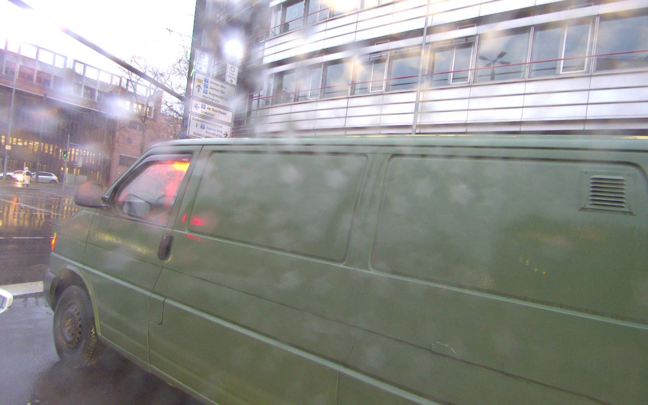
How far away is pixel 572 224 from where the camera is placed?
1061mm

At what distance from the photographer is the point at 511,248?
3.98 ft

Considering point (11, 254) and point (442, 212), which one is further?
point (11, 254)

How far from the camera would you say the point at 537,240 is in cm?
112

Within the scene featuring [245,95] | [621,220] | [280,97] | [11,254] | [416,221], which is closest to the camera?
[621,220]

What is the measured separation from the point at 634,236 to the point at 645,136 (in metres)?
0.39

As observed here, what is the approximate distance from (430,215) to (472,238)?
22 cm

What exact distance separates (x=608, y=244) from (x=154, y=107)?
16717 mm

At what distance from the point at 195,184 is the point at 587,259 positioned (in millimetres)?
2016

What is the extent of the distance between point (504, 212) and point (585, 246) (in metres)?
0.29

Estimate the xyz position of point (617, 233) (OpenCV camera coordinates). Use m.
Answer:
(0.97, 0.07, 1.11)

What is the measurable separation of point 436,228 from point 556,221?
0.38m

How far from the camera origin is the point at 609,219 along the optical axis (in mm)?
1047

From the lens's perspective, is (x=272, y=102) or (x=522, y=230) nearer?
(x=522, y=230)

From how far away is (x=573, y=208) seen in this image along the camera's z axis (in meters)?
1.09

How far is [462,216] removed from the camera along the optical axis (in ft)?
4.39

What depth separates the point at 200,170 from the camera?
84.0 inches

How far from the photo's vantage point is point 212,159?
84.6 inches

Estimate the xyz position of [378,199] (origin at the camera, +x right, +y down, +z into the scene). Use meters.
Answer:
(0.25, -0.05, 1.56)

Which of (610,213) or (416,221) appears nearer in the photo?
(610,213)

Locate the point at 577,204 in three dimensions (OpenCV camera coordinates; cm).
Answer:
(90, -2, 119)

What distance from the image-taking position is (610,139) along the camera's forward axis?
3.94ft

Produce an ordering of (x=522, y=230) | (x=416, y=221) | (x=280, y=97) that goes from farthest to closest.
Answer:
(x=280, y=97), (x=416, y=221), (x=522, y=230)
